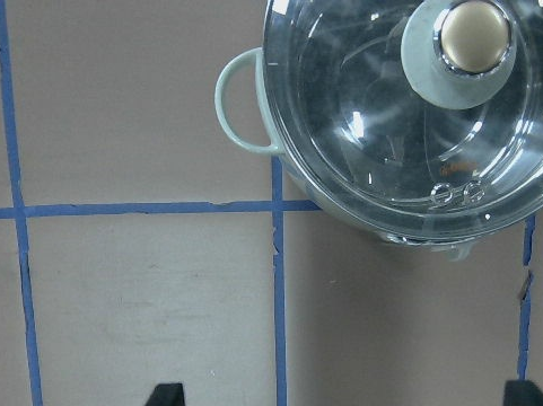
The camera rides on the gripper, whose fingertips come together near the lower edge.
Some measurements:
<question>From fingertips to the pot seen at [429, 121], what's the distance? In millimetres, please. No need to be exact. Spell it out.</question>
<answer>Three hundred seventeen millimetres</answer>
